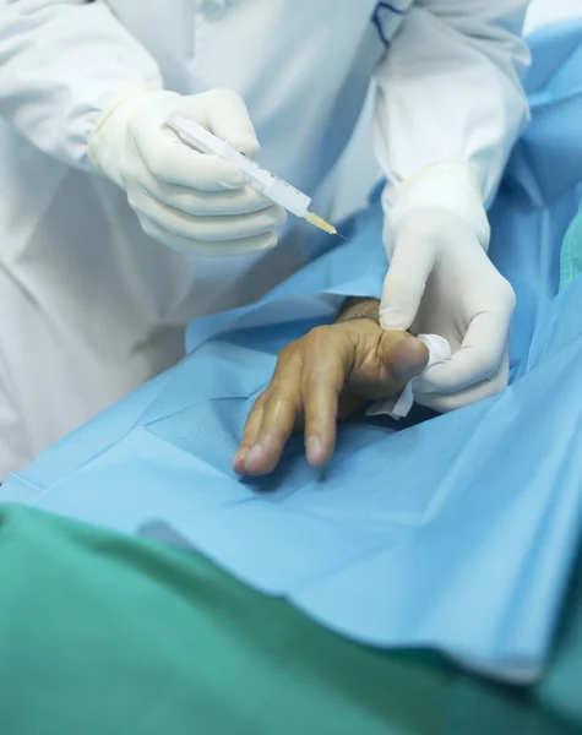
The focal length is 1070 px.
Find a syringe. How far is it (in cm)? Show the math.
Position in the image: (249, 170)
Edge pixels: (170, 116), (342, 235)
Span in the image = sqrt((342 - 170)^2 + (235 - 116)^2) = 209 px
True span: about 13.3 cm
Depth = focal length * true span / span in the image = 1070 * 13.3 / 209 = 68.1 cm
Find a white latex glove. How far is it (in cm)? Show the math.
Position in the image: (449, 305)
Edge pixels: (422, 207), (476, 401)
Span in the image = sqrt((476 - 422)^2 + (401 - 207)^2) = 201 px
True span: about 13.2 cm
Depth = focal length * true span / span in the image = 1070 * 13.2 / 201 = 70.3 cm
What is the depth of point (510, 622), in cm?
45.7
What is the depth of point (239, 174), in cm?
67.2
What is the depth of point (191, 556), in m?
0.507
